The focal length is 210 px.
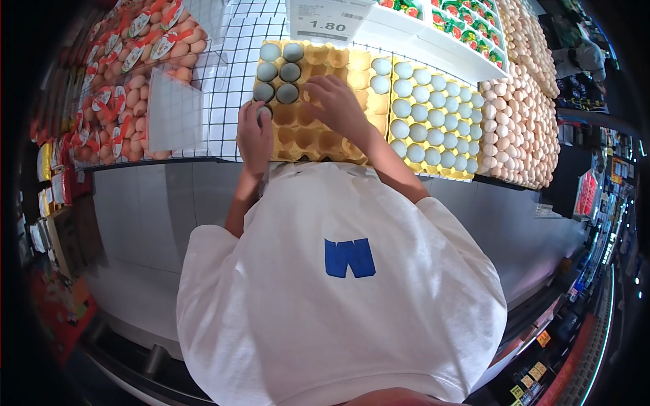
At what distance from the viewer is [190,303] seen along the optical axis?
17.5cm

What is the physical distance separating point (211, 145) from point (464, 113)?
2.137 ft

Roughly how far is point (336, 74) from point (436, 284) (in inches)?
17.04

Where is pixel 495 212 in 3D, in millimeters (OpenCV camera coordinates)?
(1631, 54, 1643)

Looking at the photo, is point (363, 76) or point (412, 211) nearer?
point (412, 211)

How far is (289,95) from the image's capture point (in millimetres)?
363

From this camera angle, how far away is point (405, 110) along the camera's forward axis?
40.5 cm

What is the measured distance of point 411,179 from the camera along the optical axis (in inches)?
14.13

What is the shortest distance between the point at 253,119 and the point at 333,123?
149 millimetres

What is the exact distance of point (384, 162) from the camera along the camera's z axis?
346mm

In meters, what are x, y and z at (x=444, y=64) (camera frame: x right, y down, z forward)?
(0.320, -0.418, 0.433)

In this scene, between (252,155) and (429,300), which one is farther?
(252,155)

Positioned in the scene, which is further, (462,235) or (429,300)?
(462,235)

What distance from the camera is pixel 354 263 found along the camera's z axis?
0.690 feet

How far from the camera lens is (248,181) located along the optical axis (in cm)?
36.6

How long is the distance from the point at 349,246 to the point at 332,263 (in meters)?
0.031

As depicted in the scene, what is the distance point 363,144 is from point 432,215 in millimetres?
166

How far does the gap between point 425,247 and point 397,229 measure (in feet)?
0.132

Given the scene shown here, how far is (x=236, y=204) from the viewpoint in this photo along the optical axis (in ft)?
1.210

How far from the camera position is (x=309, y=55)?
0.368 m

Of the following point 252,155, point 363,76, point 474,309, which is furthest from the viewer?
point 363,76

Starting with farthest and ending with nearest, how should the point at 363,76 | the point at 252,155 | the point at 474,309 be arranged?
the point at 363,76 > the point at 252,155 > the point at 474,309

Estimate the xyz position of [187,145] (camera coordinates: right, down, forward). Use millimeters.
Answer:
(-369, -155, 406)
